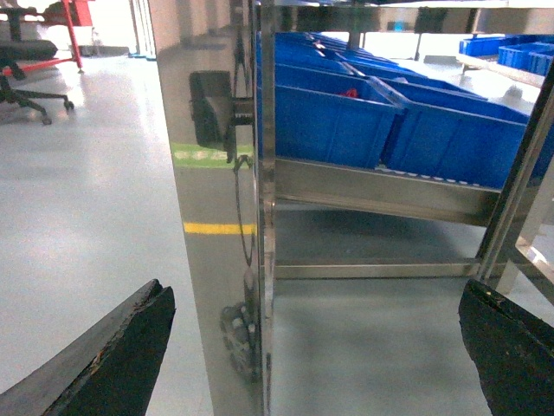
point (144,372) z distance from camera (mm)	85
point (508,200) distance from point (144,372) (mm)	909
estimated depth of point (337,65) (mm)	1425
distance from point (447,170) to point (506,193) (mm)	147
